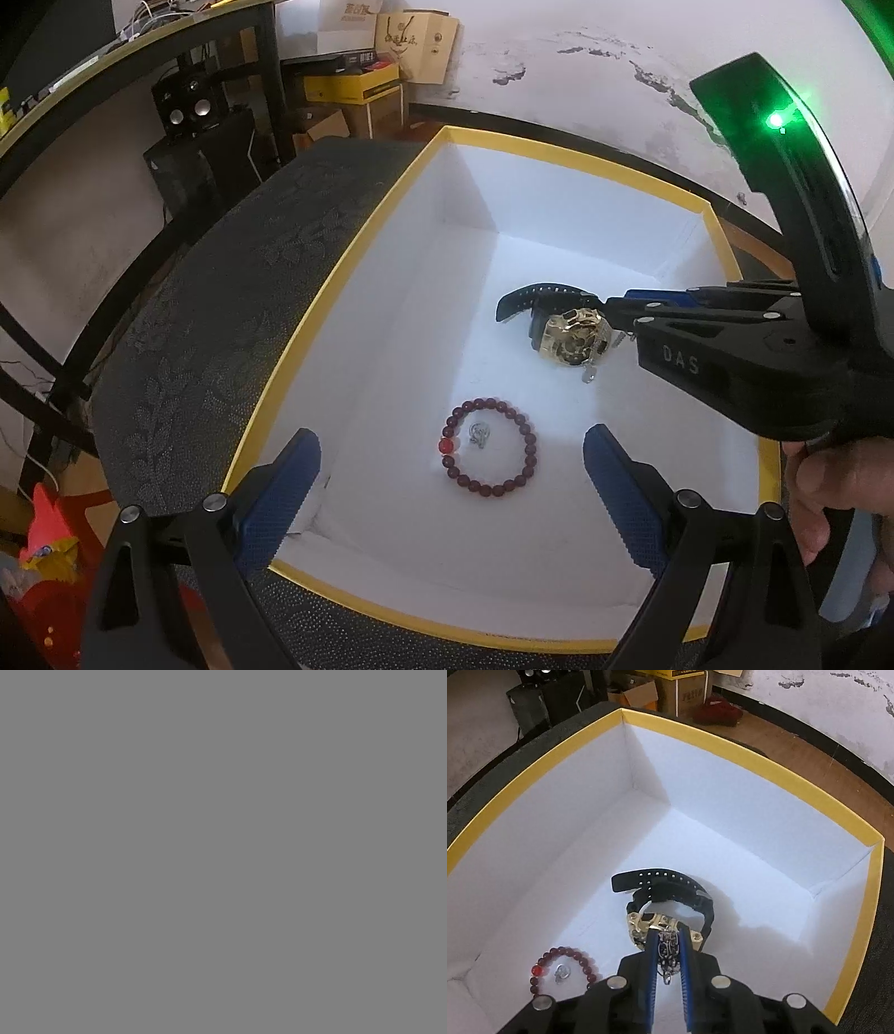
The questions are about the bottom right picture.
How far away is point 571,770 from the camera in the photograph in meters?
0.188

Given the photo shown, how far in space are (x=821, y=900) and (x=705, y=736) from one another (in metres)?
0.170

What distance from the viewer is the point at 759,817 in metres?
0.190

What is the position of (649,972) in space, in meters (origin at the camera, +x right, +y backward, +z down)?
(-0.008, -0.084, 0.045)

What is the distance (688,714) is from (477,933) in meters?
1.346

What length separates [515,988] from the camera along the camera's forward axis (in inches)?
6.40

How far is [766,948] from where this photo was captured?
0.609 ft

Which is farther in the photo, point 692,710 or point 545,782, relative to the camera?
point 692,710

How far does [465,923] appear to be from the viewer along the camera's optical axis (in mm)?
149

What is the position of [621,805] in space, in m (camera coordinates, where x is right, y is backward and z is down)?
(-0.054, -0.267, -0.053)

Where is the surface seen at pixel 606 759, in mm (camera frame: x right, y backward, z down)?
(-61, -216, -90)

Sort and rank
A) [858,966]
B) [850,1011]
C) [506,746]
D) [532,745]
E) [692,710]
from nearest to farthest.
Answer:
[858,966] → [850,1011] → [532,745] → [506,746] → [692,710]

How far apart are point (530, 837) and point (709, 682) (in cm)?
136.6

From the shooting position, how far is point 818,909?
179 mm

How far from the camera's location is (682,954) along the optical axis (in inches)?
3.78

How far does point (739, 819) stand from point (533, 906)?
0.212 metres

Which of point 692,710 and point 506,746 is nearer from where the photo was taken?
point 506,746

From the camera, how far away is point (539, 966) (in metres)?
0.174

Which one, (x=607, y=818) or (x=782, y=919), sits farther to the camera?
(x=607, y=818)

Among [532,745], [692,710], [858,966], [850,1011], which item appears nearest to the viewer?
[858,966]

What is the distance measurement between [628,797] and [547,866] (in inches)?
4.66

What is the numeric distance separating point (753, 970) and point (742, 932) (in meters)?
0.034

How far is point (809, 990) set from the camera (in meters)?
0.112
